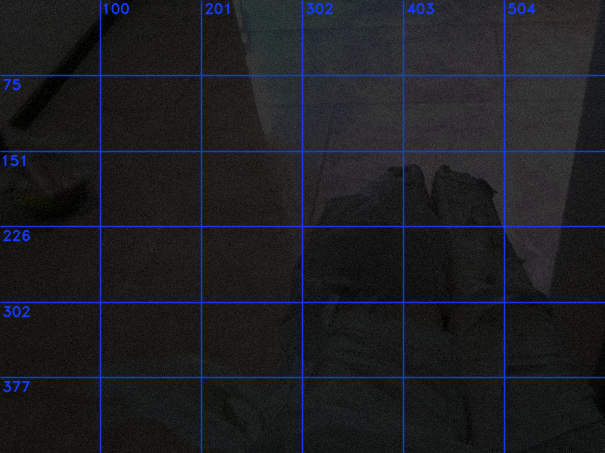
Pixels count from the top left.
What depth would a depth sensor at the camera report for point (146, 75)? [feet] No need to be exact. 6
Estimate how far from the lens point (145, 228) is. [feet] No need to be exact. 4
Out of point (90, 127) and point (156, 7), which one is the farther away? point (156, 7)
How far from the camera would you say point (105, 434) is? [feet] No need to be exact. 3
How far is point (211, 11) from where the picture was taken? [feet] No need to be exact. 6
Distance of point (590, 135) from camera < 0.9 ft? No.
